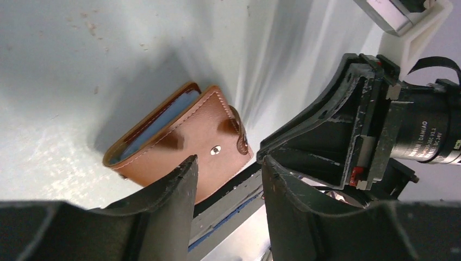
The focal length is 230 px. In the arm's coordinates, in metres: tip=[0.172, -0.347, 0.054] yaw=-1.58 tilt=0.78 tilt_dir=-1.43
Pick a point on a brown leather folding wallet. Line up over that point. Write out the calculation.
Brown leather folding wallet: at (192, 126)
Going straight down, the gripper lands at: (205, 141)
Gap right in the picture: about -0.007 m
Gap up in the picture: about 0.018 m
Picture right, in the arm's axes = (cos(yaw), sin(yaw)) = (cos(-1.58), sin(-1.58)) = (-0.009, -1.000)
Picture up, in the arm's axes = (-sin(yaw), cos(yaw)) = (1.000, -0.009)
Move = gap right * picture right + gap up * picture up = -0.007 * (-0.009, -1.000) + 0.018 * (1.000, -0.009) = (0.018, 0.007) m
Goal = tip + move = (0.172, -0.347) + (0.018, 0.007) = (0.190, -0.340) m
Length of the move = sqrt(0.018^2 + 0.007^2) = 0.019 m
Lined up before moving (within 0.02 m)? 0.019 < 0.02, so yes
